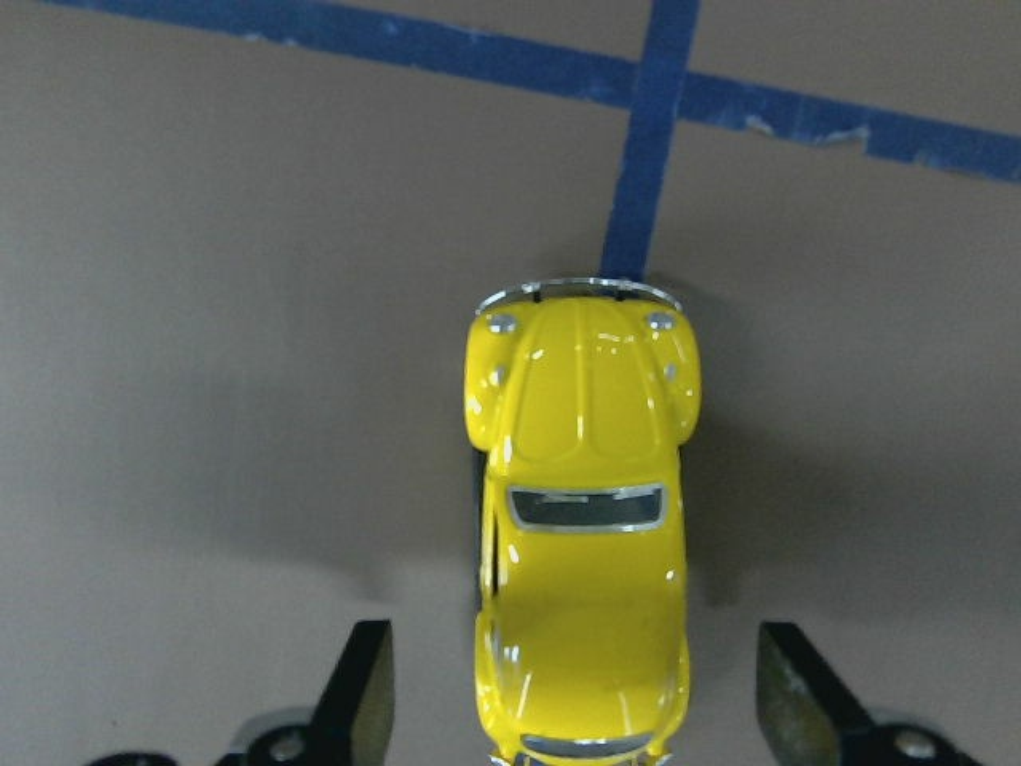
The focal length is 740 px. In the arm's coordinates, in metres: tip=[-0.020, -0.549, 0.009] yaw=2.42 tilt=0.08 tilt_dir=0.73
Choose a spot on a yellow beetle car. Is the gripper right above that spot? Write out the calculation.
Yellow beetle car: pixel (583, 383)
Spot straight below the gripper: (572, 650)
Offset right in the picture ≈ 0.001 m
Offset up in the picture ≈ 0.061 m
Picture right, in the arm's axes = (cos(yaw), sin(yaw)) = (cos(2.42), sin(2.42)) = (-0.751, 0.661)
Picture up, in the arm's axes = (-sin(yaw), cos(yaw)) = (-0.661, -0.751)
Move = offset right × picture right + offset up × picture up = 0.001 × (-0.751, 0.661) + 0.061 × (-0.661, -0.751) = (-0.041, -0.045) m
Goal = tip + move = (-0.020, -0.549) + (-0.041, -0.045) = (-0.061, -0.594) m
Length of the move = √((-0.041)² + (-0.045)²) = 0.061 m
Lined up (within 0.02 m)? 0.061 ≥ 0.02, so no
